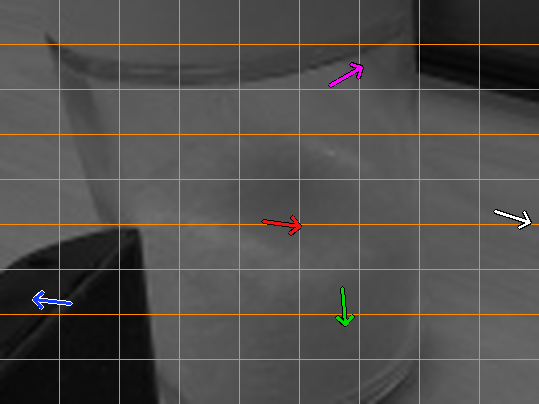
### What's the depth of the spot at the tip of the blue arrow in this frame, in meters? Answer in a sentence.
The spot at the tip of the blue arrow has a depth from the camera of 0.083 m.

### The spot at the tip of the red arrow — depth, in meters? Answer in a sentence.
Relative to the camera, the spot at the tip of the red arrow sits at a depth of 0.146 m.

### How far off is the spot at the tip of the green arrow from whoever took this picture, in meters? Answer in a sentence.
The z-distance from the camera to the spot at the tip of the green arrow is 0.158 m.

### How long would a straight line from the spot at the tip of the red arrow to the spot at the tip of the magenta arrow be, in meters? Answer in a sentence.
distance from the spot at the tip of the red arrow to the spot at the tip of the magenta arrow is roughly 0.028 m

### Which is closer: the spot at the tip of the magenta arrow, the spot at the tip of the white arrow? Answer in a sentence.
Checking the spot at the tip of the magenta arrow against the spot at the tip of the white arrow, the one with less depth is the spot at the tip of the magenta arrow.

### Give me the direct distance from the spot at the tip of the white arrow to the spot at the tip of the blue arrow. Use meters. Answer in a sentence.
Taking depth into account, the spot at the tip of the white arrow and the spot at the tip of the blue arrow are 0.168 m apart.

